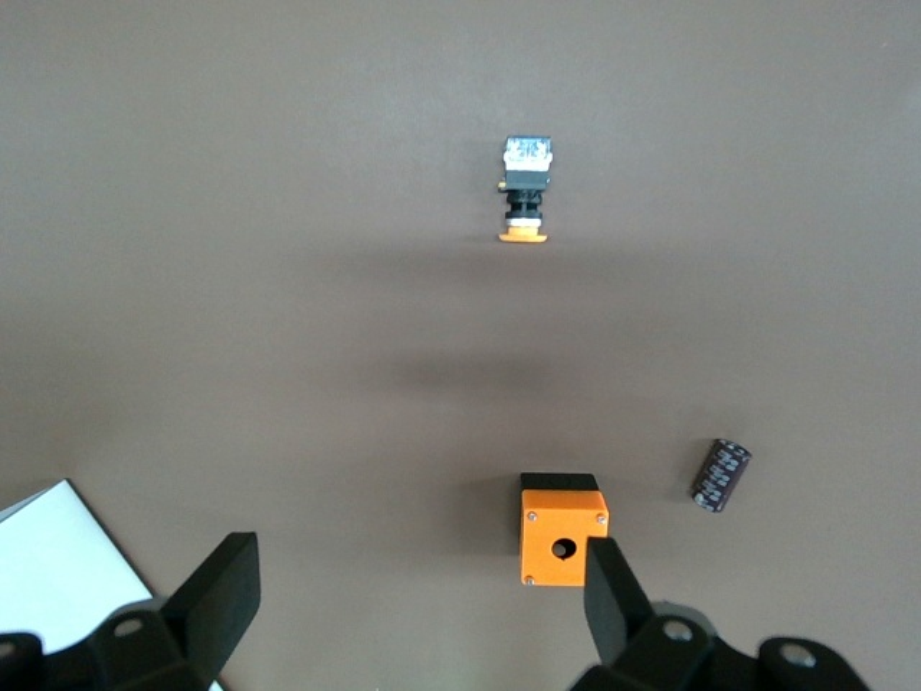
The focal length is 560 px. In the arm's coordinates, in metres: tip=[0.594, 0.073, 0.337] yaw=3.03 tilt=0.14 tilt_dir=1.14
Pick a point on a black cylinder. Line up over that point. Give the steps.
Black cylinder: pixel (720, 474)
Spot straight below the gripper: (465, 319)
Error right in the image: about 0.230 m
Error up in the image: about -0.138 m
Image right, in the arm's axes = (cos(yaw), sin(yaw)) = (cos(3.03), sin(3.03)) = (-0.994, 0.111)
Image up, in the arm's axes = (-sin(yaw), cos(yaw)) = (-0.111, -0.994)
Move = error right * image right + error up * image up = 0.230 * (-0.994, 0.111) + (-0.138) * (-0.111, -0.994) = (-0.213, 0.163) m
Goal = tip + move = (0.594, 0.073) + (-0.213, 0.163) = (0.381, 0.236) m
Length of the move = sqrt((-0.213)^2 + 0.163^2) = 0.268 m
Lined up already (within 0.02 m)? 0.268 >= 0.02, so no
